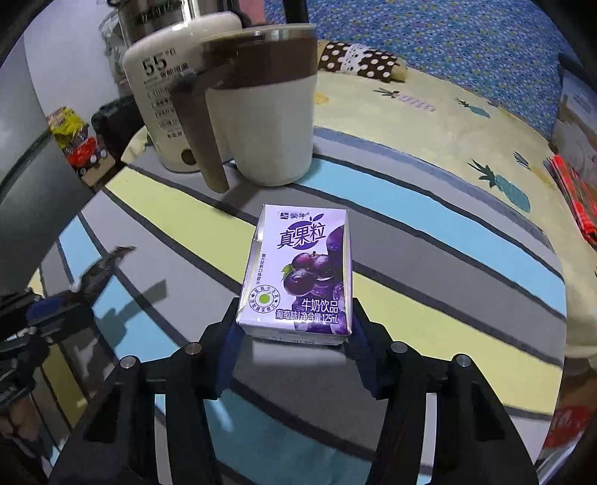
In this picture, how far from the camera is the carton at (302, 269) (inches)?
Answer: 4.1 in.
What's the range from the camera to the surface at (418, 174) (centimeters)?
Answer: 20.4 cm.
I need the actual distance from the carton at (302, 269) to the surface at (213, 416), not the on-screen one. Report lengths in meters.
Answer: 0.100 m.
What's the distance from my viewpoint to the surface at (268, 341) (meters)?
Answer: 0.126 m.
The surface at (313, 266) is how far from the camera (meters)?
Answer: 0.105 m.
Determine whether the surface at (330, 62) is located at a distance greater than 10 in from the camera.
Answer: Yep.
